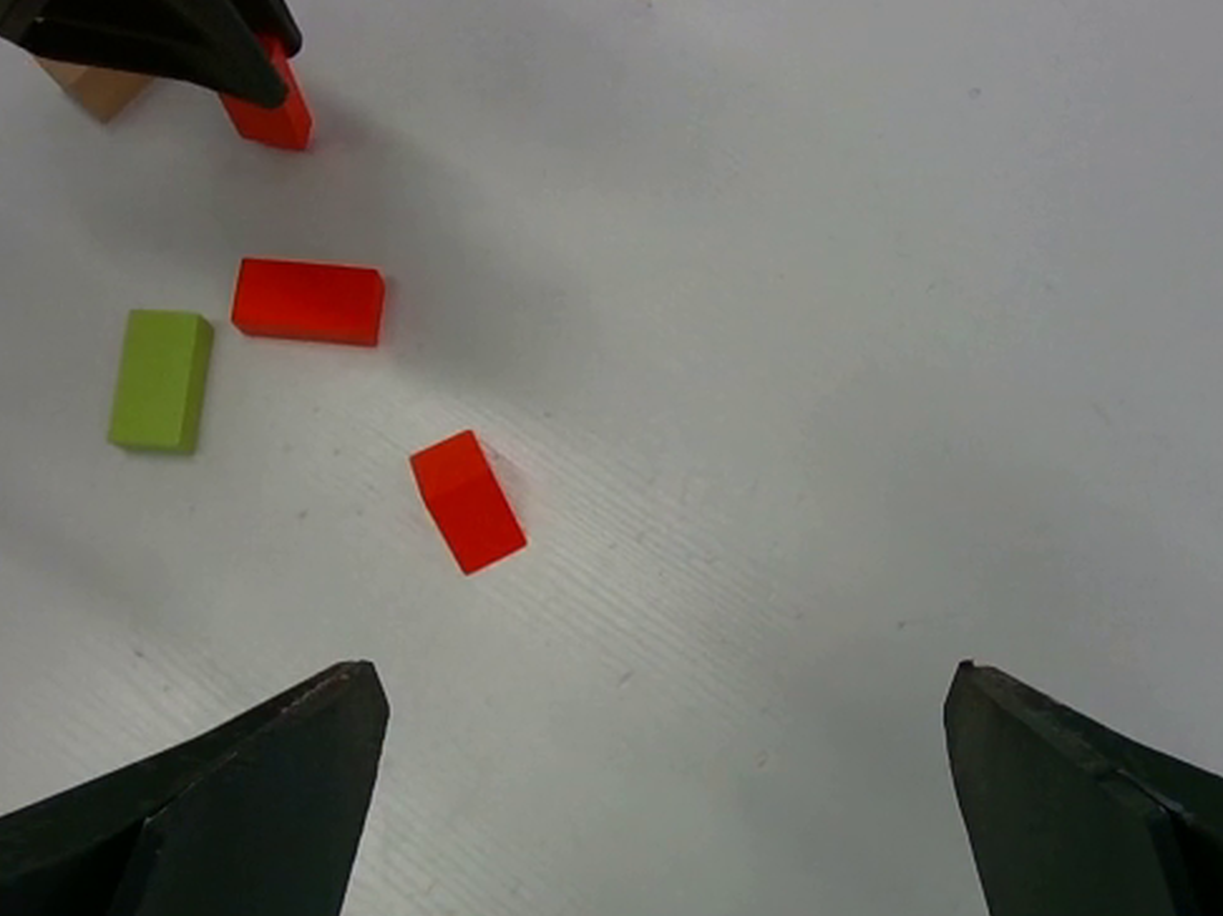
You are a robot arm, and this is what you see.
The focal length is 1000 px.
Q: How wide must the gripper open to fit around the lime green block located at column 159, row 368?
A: 2.9 cm, roughly.
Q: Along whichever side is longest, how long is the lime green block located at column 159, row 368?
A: 5.0 cm or so.
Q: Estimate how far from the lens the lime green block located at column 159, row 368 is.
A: It's 34.6 cm away.
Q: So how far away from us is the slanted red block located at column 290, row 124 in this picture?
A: I'd say 36.0 cm.
